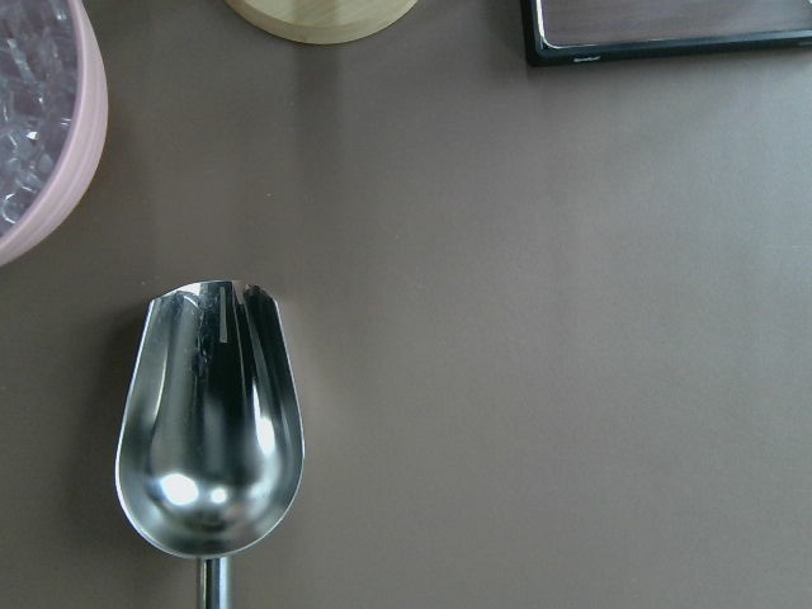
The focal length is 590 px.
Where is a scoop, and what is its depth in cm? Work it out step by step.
Location: (209, 457)
Edge pixels: (191, 557), (242, 283)
Span in pixels = sqrt((242 - 191)^2 + (557 - 283)^2) = 279 px
True span ≈ 14.9 cm
Distance from the camera = focal length * true span / span in pixels = 590 * 14.9 / 279 = 31.5 cm
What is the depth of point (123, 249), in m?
0.342
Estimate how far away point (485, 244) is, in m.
0.357
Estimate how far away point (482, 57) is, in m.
0.356
